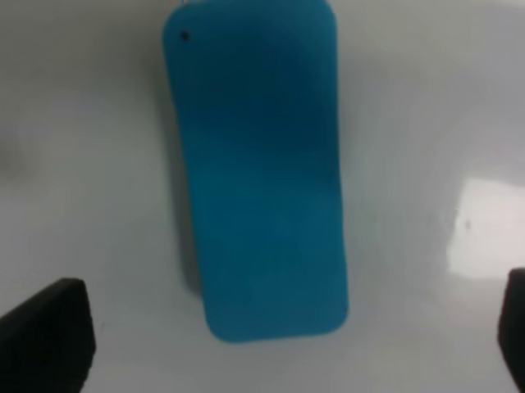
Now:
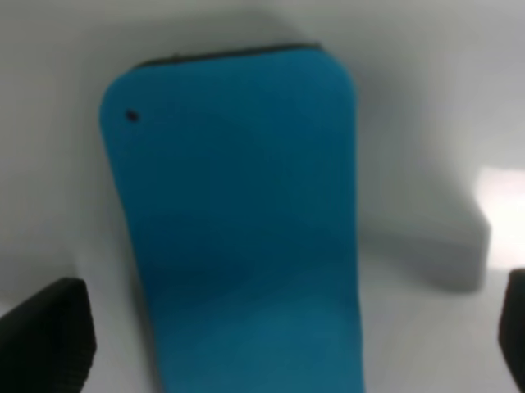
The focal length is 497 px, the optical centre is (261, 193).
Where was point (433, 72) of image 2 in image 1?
[375, 26]
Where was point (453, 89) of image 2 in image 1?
[388, 38]
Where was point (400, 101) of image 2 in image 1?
[354, 46]
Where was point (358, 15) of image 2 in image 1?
out of view
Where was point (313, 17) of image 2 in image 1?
out of view
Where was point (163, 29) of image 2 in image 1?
out of view
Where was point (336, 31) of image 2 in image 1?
out of view
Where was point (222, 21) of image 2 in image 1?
out of view
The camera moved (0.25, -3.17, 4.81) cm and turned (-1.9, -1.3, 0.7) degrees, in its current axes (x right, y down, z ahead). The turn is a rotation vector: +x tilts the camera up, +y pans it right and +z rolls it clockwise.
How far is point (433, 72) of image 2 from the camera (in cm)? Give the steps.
In image 1: (375, 26)
Lens distortion: small
Without the rotation = (375, 26) rotated by (1.9, 1.3, -0.7) degrees = (386, 5)
Parallax in y = 5 - 72 = -67 px
Pixels from centre = 5 - 193 = -188 px
Depth = (focal length * move down - pixels from centre * move ahead) / parallax = (497 * (-3.17) - (-188) * 4.81) / (-67) = (-1575.49 - (-904.28)) / (-67) = -671.21 / (-67) = 10.0 cm
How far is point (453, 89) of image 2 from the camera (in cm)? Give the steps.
In image 1: (388, 38)
Lens distortion: small
Without the rotation = (388, 38) rotated by (1.9, 1.3, -0.7) degrees = (400, 17)
Parallax in y = 17 - 89 = -72 px
Pixels from centre = 17 - 193 = -176 px
Depth = (focal length * move down - pixels from centre * move ahead) / parallax = (497 * (-3.17) - (-176) * 4.81) / (-72) = (-1575.49 - (-846.56)) / (-72) = -728.93 / (-72) = 10.1 cm
